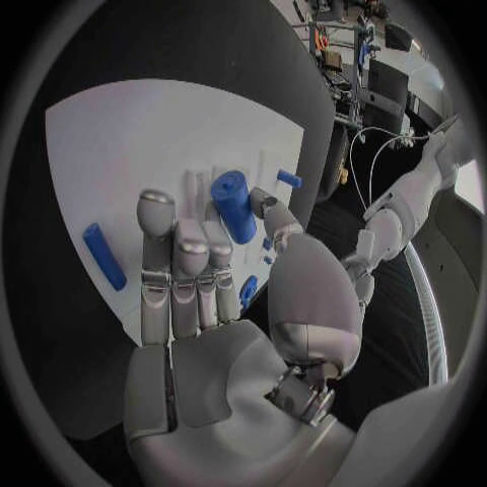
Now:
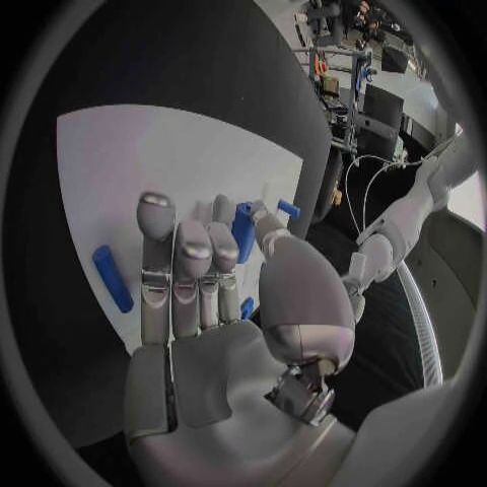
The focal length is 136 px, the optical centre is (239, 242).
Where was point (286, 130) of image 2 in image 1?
[284, 97]
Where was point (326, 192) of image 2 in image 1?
[331, 169]
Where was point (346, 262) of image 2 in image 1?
[353, 238]
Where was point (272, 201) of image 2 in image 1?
[271, 172]
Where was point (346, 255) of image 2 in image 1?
[353, 231]
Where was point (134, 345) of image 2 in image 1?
[133, 327]
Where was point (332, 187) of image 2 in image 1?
[337, 163]
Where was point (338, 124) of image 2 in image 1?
[342, 99]
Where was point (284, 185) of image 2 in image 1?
[284, 154]
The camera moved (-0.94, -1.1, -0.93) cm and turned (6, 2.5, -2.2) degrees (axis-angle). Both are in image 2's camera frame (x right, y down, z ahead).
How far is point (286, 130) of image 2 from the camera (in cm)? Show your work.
Match in image 1: (284, 97)
Lens distortion: too large to triangulate
Estimated depth ≈ 19.7 cm
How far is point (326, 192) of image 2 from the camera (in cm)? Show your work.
Match in image 1: (331, 169)
Lens distortion: too large to triangulate
Estimated depth ≈ 115.5 cm
